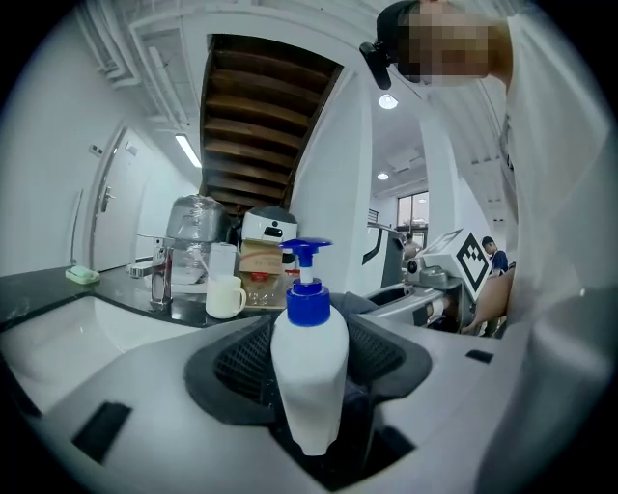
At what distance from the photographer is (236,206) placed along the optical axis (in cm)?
216.0

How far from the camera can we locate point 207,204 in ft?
3.867

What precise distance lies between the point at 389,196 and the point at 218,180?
7.663 metres

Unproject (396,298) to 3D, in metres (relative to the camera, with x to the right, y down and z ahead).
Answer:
(0.128, 0.076, 0.188)

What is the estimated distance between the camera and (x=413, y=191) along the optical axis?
18.779 feet

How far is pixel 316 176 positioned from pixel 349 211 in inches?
34.06

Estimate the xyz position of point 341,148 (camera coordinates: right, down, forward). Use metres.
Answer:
(0.257, -0.784, 1.011)

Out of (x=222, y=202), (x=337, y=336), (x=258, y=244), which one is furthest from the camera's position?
(x=222, y=202)

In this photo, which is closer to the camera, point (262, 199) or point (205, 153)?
point (205, 153)

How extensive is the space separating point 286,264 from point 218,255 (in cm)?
60.9

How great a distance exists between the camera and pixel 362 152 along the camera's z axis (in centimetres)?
77.9

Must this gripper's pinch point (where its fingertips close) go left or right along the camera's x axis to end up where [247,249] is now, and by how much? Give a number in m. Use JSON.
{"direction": "left", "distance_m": 0.448}

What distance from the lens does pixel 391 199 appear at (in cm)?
692.1

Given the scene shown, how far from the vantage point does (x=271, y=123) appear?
4.401 feet

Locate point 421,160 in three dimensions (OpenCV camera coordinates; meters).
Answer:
(4.015, -3.084, 3.980)

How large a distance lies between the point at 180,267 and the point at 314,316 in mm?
1398

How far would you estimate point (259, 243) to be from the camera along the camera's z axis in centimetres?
105.1

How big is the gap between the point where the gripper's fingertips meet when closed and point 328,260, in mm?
862

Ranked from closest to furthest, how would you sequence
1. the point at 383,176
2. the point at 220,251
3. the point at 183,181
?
the point at 220,251
the point at 183,181
the point at 383,176

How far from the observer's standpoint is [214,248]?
2.831 feet

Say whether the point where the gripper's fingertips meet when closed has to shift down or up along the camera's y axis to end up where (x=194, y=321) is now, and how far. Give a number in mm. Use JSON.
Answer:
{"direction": "down", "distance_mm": 118}

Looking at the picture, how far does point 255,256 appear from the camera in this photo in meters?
1.014

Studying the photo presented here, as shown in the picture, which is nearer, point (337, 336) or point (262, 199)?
point (337, 336)

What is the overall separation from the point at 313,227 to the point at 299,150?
1048 mm

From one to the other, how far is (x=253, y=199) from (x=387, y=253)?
2.081 meters

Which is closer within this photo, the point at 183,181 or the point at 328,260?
the point at 328,260

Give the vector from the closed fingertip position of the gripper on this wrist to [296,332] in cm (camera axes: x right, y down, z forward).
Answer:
(-1.5, -0.4, -3.4)
